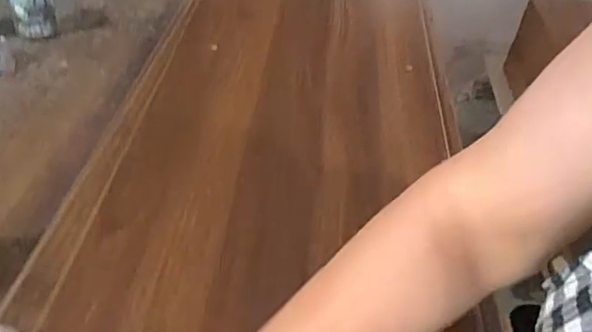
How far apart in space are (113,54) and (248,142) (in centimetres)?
30.6

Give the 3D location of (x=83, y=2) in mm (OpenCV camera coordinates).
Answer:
(-380, -293, 943)

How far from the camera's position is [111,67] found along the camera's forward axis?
0.744 metres

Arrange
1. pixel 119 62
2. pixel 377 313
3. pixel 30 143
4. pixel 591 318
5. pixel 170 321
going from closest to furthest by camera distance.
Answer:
1. pixel 591 318
2. pixel 377 313
3. pixel 170 321
4. pixel 30 143
5. pixel 119 62

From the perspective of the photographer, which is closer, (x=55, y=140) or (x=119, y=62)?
(x=55, y=140)

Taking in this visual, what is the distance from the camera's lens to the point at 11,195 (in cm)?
58.7

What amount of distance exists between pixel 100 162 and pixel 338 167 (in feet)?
0.813

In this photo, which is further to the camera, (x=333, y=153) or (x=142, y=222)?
(x=333, y=153)

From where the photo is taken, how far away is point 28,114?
677 millimetres

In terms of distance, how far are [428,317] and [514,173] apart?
0.115 m

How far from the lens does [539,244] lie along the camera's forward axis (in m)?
0.329

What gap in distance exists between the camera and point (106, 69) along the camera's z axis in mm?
741

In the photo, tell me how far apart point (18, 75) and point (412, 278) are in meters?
0.624

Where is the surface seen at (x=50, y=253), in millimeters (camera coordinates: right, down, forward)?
(-217, 76, 470)

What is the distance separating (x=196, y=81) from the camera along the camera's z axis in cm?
68.0

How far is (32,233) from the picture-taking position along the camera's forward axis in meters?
0.556

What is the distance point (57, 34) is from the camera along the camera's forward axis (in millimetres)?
824

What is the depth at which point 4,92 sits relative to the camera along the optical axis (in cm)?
70.0

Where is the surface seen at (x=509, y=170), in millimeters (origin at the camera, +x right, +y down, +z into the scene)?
(115, 2, 296)

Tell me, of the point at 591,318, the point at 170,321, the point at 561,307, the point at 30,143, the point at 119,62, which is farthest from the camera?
the point at 119,62

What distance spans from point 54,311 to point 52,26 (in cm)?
53.8

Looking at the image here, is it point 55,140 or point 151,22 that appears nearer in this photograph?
point 55,140

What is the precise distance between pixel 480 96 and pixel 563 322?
1.749 metres
